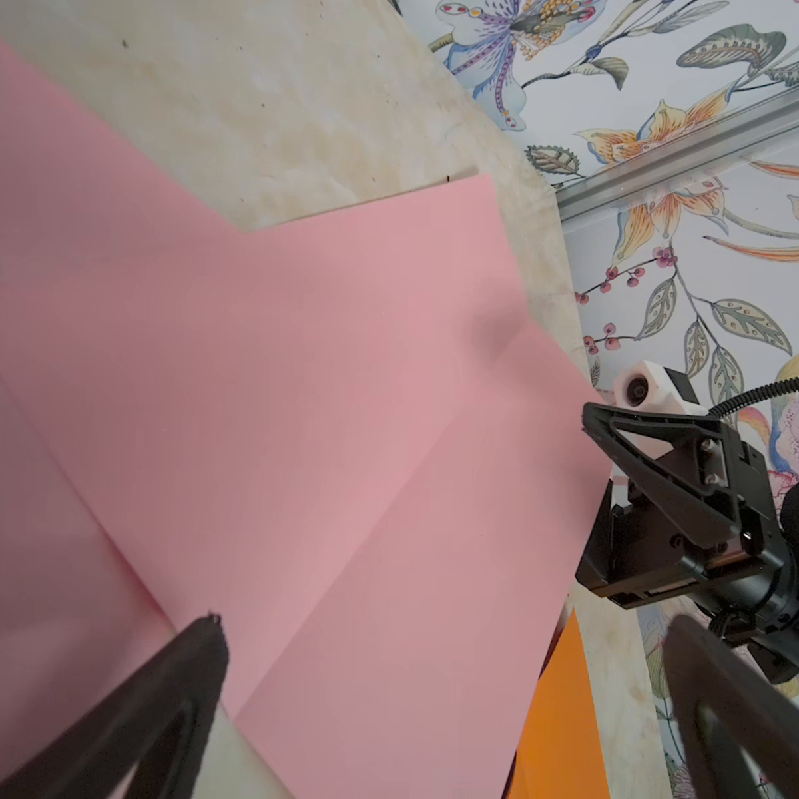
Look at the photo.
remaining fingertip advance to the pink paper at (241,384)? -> The pink paper at (241,384): 5.4 cm.
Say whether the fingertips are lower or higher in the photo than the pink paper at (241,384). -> The fingertips are lower in the photo.
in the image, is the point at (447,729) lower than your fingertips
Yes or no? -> Yes.
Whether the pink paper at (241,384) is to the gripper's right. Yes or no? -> no
